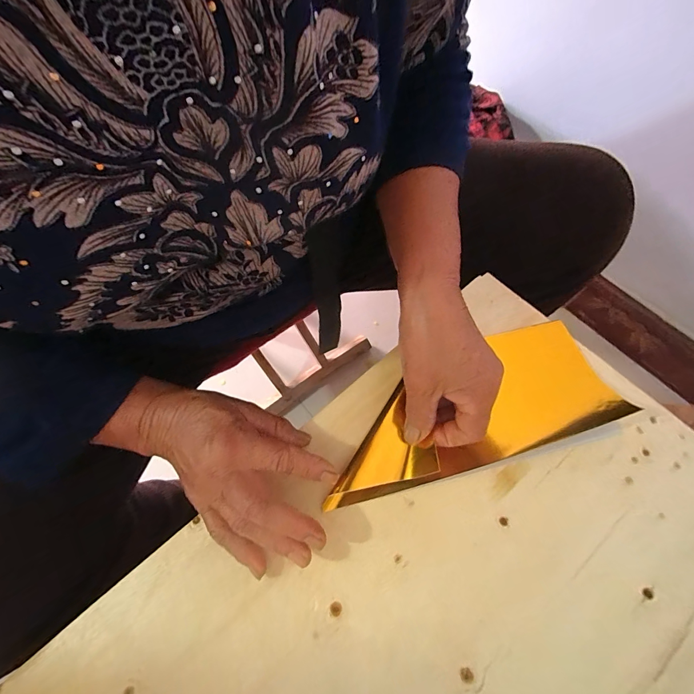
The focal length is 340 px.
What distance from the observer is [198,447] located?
241mm

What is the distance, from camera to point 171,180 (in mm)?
174

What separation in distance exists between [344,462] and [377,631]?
112 millimetres

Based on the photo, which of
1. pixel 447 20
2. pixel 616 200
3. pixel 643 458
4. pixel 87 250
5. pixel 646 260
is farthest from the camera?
pixel 646 260

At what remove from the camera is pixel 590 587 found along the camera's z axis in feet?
0.796

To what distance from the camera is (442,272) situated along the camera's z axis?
0.772 ft

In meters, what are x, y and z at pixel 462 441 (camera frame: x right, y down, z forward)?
(0.085, 0.069, 0.251)

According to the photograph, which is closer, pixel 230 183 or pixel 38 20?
pixel 38 20

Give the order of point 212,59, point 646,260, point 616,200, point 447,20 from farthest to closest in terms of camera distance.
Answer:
1. point 646,260
2. point 616,200
3. point 447,20
4. point 212,59

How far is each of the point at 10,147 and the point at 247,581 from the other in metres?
0.279

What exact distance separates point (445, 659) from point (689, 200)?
0.737m

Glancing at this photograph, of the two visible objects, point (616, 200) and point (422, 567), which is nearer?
point (422, 567)

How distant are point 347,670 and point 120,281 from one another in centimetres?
28.2

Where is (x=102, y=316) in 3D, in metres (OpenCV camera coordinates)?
(-0.149, -0.018, 0.209)

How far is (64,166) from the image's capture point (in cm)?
14.4

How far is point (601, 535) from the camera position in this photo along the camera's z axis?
25.6 centimetres

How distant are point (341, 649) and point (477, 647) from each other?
9.1 centimetres

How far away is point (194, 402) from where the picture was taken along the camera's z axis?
0.851 feet

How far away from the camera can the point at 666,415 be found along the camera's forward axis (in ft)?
0.950

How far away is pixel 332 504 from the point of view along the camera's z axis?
25.7 centimetres

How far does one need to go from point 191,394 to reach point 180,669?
0.617 ft

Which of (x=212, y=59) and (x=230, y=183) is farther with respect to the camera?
(x=230, y=183)

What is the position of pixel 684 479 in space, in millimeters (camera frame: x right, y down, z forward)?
(265, 104, 269)
